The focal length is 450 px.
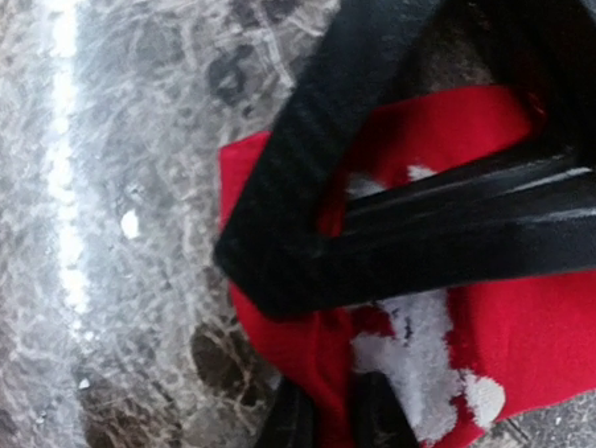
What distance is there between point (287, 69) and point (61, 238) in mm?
55

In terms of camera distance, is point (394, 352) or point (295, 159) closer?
point (295, 159)

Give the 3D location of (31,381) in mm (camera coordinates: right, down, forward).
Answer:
(-55, 32, 79)

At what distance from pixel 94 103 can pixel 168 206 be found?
0.97 inches

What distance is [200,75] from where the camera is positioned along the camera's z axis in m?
0.083

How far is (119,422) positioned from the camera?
83 millimetres

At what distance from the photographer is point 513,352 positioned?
0.286 feet

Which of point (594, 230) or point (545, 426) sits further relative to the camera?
point (545, 426)

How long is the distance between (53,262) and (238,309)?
3.7 centimetres

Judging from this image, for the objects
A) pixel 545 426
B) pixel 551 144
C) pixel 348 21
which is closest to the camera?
pixel 348 21

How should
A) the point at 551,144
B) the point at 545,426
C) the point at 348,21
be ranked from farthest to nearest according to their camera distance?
the point at 545,426 > the point at 551,144 > the point at 348,21

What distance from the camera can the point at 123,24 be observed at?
7.8 centimetres

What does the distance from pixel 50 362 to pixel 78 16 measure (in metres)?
0.068

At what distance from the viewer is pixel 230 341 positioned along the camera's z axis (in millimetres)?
87

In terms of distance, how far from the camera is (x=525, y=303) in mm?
86

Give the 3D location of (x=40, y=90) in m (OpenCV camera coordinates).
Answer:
(-0.050, -0.026, 0.076)

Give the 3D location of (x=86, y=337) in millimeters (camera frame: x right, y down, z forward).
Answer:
(-42, 22, 81)

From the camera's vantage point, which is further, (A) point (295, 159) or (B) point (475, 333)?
(B) point (475, 333)

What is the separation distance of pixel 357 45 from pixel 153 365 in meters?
0.070

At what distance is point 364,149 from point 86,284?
0.196 ft

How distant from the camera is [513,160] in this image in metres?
0.069

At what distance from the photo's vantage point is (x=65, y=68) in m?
0.077

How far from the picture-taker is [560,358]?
0.285ft
